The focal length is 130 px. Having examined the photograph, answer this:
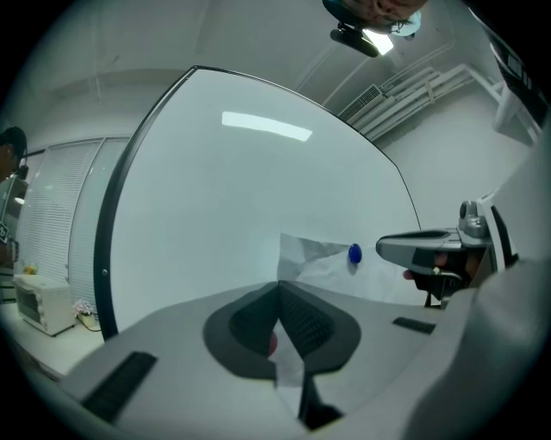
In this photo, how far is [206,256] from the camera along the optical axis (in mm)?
101

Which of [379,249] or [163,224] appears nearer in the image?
[163,224]

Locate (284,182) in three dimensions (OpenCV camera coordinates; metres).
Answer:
(0.011, -0.047, 0.161)

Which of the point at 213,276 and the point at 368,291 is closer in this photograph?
the point at 213,276

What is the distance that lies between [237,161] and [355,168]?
0.28 m

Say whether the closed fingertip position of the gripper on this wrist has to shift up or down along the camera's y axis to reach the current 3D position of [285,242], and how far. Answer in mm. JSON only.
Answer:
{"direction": "up", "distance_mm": 28}

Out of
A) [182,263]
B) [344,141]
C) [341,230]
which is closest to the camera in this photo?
[182,263]

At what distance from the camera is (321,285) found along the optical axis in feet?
0.46

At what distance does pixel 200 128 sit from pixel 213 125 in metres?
0.02

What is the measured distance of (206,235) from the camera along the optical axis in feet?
0.35

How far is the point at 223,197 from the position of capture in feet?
0.40

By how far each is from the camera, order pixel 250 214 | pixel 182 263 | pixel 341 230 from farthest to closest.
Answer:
pixel 341 230 > pixel 250 214 > pixel 182 263

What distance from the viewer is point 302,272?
0.14 metres

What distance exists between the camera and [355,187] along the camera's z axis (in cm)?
23.9

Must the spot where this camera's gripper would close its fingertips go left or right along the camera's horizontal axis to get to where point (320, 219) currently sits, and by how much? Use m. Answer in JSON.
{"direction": "right", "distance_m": 0.052}

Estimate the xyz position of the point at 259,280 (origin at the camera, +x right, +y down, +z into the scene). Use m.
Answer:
(-0.015, 0.057, 0.113)

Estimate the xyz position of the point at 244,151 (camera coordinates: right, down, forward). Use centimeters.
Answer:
(-3.9, -8.6, 15.0)

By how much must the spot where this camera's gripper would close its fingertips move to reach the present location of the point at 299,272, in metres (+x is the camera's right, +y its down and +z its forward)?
(0.018, 0.006, 0.027)

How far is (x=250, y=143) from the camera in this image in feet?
0.52

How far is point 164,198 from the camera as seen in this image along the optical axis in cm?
9.7

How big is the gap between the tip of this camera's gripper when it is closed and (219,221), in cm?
7.9

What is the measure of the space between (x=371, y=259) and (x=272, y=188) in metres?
0.21

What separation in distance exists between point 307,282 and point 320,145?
0.25 metres

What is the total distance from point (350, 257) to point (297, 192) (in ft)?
0.40

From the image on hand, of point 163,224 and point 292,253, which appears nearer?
point 163,224

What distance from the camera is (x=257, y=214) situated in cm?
13.3

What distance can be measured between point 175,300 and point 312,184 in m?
0.21
